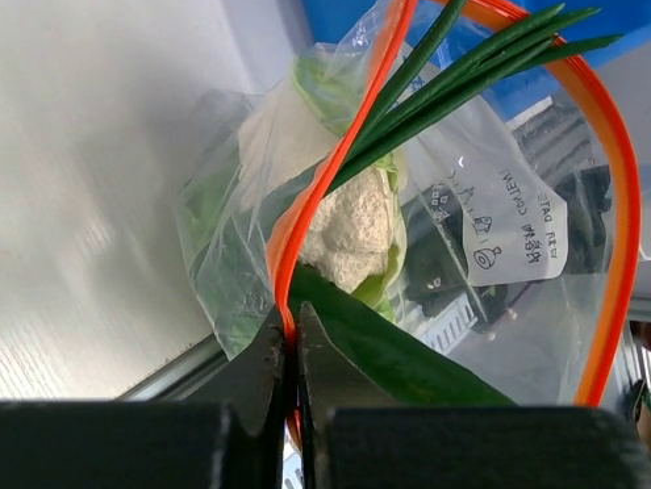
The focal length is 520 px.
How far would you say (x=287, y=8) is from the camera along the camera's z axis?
38.1cm

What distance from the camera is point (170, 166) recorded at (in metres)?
0.321

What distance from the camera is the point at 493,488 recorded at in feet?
0.105

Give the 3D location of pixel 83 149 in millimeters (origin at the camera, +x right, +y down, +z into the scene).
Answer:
(-138, -55, 285)

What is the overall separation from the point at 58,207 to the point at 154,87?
9.5 cm

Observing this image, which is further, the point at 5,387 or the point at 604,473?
the point at 5,387

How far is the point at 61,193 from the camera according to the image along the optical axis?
0.912 ft

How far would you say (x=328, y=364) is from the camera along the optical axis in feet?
0.324

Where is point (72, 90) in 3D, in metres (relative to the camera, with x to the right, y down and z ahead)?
(-0.142, -0.087, 0.281)

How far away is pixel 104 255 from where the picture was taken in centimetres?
29.4

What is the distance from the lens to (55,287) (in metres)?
0.277

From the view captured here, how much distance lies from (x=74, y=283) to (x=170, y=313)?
62 mm

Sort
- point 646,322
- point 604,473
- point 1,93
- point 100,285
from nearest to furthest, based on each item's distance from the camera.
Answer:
point 604,473 < point 1,93 < point 100,285 < point 646,322

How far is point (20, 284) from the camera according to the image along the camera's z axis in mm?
265

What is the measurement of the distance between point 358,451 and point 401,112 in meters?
0.146

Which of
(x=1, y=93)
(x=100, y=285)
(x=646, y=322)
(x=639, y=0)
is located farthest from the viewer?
(x=646, y=322)

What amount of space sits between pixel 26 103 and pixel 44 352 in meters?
0.135

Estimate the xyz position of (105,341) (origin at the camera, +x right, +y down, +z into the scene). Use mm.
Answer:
(-129, 56, 295)

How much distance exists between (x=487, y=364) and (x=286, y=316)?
474mm

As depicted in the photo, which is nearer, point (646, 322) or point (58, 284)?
point (58, 284)

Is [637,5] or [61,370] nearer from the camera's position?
[61,370]

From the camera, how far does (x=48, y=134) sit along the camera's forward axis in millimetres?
273

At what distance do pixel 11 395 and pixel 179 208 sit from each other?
0.455 feet
